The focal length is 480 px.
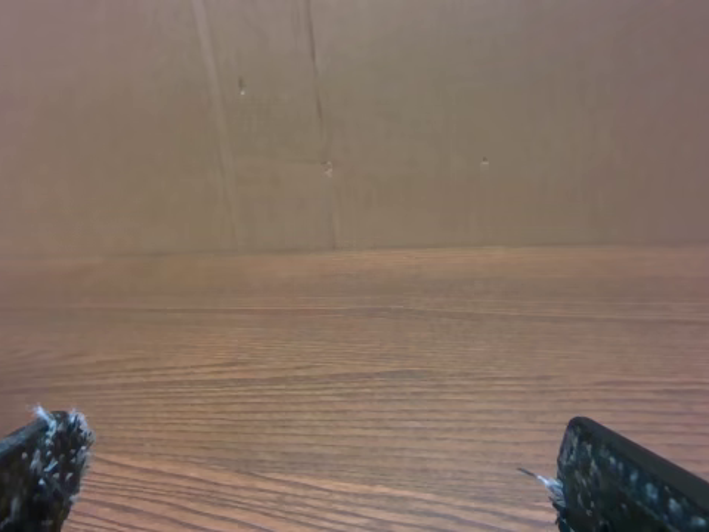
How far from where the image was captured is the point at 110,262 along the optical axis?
28.03 inches

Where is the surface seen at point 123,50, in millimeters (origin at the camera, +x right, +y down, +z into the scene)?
(-301, -280, 604)

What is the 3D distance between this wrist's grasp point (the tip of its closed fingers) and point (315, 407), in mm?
298

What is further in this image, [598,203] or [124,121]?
[124,121]

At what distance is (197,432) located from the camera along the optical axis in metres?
0.37

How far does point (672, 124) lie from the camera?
0.53 metres

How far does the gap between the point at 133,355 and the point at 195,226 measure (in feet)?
0.87

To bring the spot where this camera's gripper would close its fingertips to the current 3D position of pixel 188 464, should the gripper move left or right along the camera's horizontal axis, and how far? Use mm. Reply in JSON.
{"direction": "left", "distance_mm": 114}

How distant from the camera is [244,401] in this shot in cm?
39.4

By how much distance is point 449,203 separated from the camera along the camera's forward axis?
608 millimetres

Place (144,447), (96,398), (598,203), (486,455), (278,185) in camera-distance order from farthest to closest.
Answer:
1. (278,185)
2. (598,203)
3. (96,398)
4. (144,447)
5. (486,455)

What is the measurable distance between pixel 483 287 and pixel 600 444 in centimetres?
45.4

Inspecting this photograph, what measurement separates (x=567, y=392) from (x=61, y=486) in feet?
1.19

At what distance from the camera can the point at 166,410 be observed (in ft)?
1.29

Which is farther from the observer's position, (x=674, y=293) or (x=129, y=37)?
(x=129, y=37)

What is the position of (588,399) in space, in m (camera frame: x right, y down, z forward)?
(0.172, 0.099, 0.362)

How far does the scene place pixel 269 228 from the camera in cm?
67.1

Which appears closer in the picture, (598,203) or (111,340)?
(111,340)

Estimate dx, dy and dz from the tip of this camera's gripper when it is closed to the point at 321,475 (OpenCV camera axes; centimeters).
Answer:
(-1.7, 10.6, 22.6)

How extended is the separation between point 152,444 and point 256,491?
0.335 feet

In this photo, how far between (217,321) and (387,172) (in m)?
0.28

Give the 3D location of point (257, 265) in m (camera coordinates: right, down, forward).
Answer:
(-0.131, -0.001, 0.642)

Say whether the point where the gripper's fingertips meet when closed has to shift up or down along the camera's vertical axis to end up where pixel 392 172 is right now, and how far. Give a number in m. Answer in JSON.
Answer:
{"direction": "up", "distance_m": 0.152}

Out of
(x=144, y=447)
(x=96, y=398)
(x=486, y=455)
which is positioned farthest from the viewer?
(x=96, y=398)

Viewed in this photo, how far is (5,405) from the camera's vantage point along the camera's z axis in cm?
41.8

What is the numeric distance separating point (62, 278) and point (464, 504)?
638 millimetres

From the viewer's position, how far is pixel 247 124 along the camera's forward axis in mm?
615
